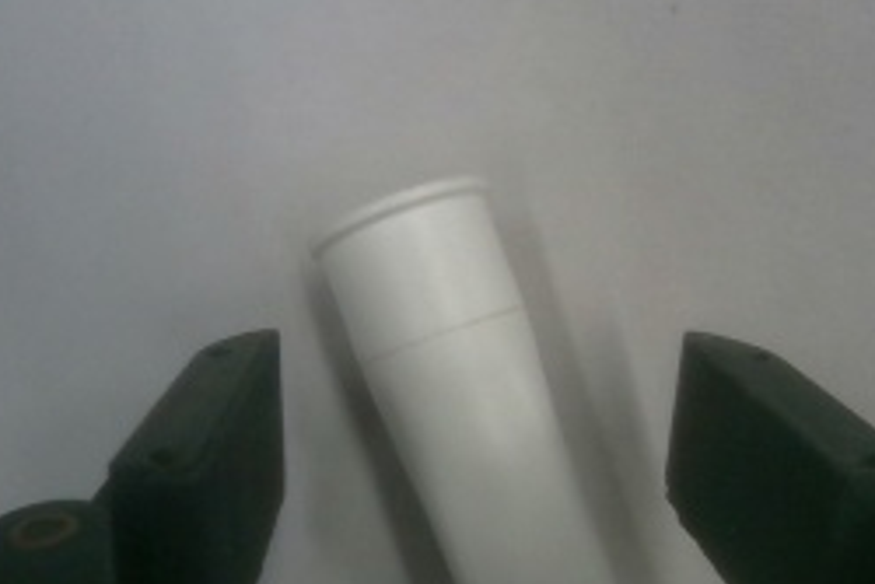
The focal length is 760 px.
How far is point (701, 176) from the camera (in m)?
0.123
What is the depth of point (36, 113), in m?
0.121
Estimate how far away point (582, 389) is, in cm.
11.9
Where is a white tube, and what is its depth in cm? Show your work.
Pixel: (411, 260)
Opposite edges: (429, 507), (568, 459)
Size in pixels = √((568 - 429)² + (507 - 459)²) = 147 px
Physical size ≈ 1.9 cm
Depth = focal length · physical size / size in pixels = 760 · 1.9 / 147 = 9.8 cm
